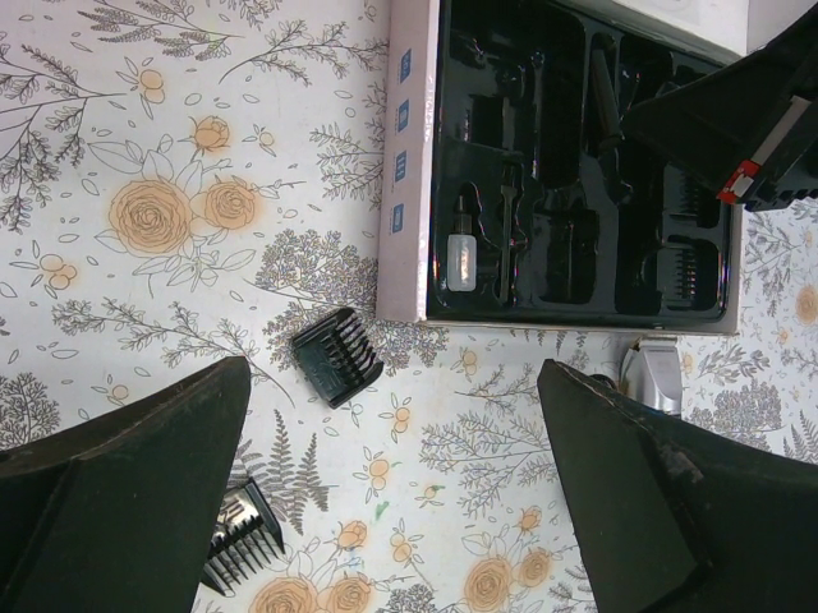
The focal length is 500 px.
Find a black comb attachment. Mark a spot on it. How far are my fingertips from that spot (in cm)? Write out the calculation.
Where the fingertips would meet: at (394, 371), depth: about 14.9 cm
Black comb attachment: at (336, 356), depth: about 29.6 cm
Ahead = object depth - fingertip depth = 29.6 - 14.9 = 14.7 cm
Right of the fingertips: about -3.5 cm
Down from the fingertips: about 0.9 cm
Straight-line distance = sqrt(ahead^2 + right^2 + down^2) = sqrt(14.7^2 + (-3.5)^2 + 0.9^2) = 15.1 cm
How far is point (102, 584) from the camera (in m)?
0.08
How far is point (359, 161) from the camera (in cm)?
30.9
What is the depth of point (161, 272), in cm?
26.5
